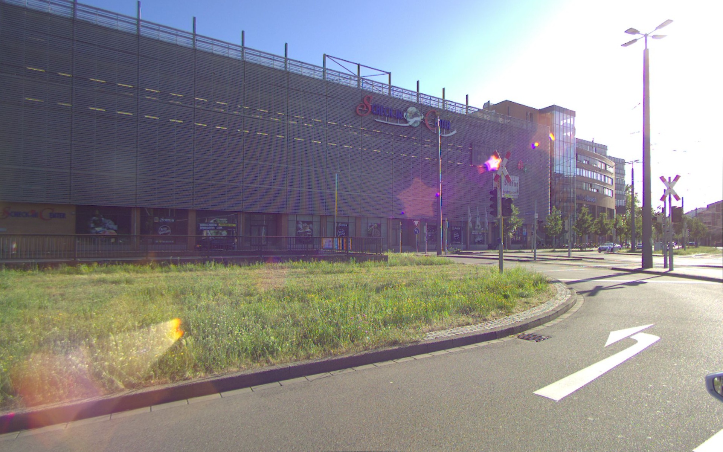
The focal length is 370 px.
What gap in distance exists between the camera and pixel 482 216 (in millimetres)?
61985

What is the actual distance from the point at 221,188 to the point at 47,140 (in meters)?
15.9

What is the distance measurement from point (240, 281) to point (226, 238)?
6.96 metres

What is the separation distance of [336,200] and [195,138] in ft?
60.9

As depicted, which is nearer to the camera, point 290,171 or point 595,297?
point 595,297

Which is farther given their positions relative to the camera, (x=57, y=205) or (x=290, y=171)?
(x=290, y=171)

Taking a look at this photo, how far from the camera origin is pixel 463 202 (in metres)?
62.9

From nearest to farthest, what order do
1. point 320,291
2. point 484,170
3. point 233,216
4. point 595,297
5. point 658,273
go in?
point 320,291
point 595,297
point 658,273
point 233,216
point 484,170

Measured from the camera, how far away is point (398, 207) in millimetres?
55435

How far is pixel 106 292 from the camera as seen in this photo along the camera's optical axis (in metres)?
8.96

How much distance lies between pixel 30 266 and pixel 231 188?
29.9m

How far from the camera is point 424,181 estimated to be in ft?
190

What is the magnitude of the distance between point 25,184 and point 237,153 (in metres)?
19.2

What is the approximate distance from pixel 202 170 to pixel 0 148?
1664 centimetres

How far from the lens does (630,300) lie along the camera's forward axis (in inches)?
360

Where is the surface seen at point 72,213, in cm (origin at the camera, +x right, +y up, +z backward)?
(-2837, 144, -3608)

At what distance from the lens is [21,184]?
33.8 meters

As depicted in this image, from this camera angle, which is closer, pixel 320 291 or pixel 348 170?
pixel 320 291

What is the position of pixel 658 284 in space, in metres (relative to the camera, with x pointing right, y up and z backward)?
(9.42, -1.70, -11.86)

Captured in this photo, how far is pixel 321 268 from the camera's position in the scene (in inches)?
610

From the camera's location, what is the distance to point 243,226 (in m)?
46.4

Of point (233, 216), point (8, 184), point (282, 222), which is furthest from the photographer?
point (282, 222)

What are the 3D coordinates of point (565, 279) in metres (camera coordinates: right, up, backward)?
(7.19, -1.75, -13.25)
